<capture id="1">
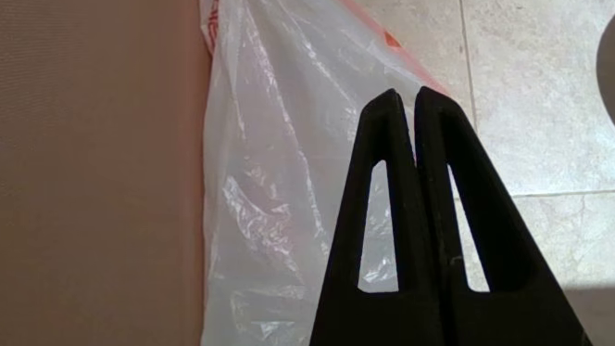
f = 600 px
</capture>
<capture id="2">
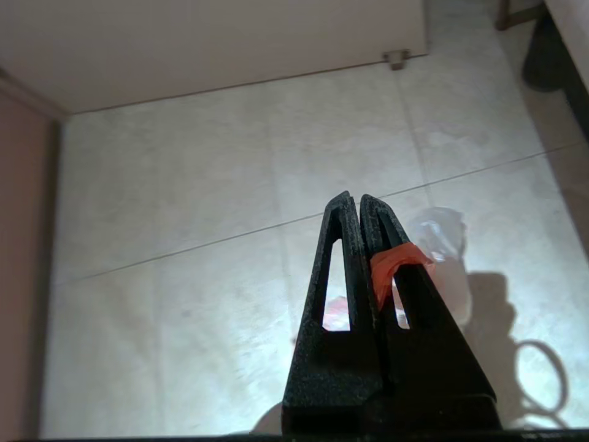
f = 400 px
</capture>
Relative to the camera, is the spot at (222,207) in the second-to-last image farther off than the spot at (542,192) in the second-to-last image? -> No
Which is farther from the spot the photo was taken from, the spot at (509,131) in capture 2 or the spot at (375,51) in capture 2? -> The spot at (375,51) in capture 2
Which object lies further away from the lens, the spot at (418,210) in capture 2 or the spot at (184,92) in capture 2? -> The spot at (184,92) in capture 2
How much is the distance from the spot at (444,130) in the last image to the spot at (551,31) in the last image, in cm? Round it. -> 25 centimeters
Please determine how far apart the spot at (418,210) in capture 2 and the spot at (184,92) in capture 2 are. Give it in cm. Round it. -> 64 centimeters
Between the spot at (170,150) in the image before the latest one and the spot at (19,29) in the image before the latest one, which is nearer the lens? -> The spot at (19,29) in the image before the latest one
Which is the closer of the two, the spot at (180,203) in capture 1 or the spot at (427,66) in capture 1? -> The spot at (180,203) in capture 1
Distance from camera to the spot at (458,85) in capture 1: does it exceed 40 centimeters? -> Yes
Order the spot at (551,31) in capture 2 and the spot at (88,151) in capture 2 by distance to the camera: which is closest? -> The spot at (551,31) in capture 2
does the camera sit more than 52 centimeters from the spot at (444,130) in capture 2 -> Yes
